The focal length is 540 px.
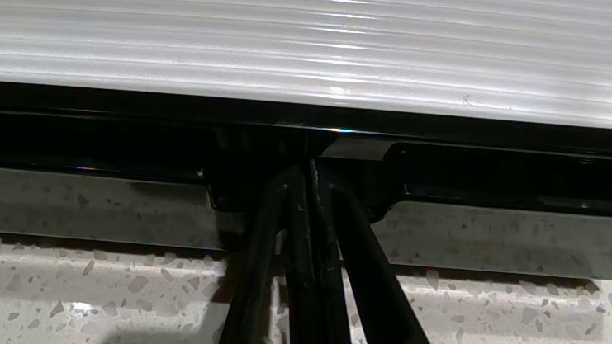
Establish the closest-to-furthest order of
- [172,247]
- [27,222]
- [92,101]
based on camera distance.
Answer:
[92,101], [27,222], [172,247]

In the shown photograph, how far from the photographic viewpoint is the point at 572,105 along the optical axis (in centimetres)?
13.4

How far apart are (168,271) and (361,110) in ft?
0.276

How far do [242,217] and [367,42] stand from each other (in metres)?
0.053

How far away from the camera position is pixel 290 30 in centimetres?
13.4

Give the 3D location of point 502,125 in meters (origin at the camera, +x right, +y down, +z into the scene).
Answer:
(0.044, -0.010, 0.126)

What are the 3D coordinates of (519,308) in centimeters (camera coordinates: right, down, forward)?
(6.9, 4.5, 17.7)

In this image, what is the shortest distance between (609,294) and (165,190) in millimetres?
152

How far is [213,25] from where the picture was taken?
0.434 ft

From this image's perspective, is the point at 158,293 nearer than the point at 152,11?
No

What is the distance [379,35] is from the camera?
0.137 meters

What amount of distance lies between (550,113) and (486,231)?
33mm

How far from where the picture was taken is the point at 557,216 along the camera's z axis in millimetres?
134

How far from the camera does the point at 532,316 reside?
17.7cm

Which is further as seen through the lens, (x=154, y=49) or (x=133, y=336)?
(x=133, y=336)

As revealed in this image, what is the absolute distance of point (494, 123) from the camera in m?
0.126

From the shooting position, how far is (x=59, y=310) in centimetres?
15.6
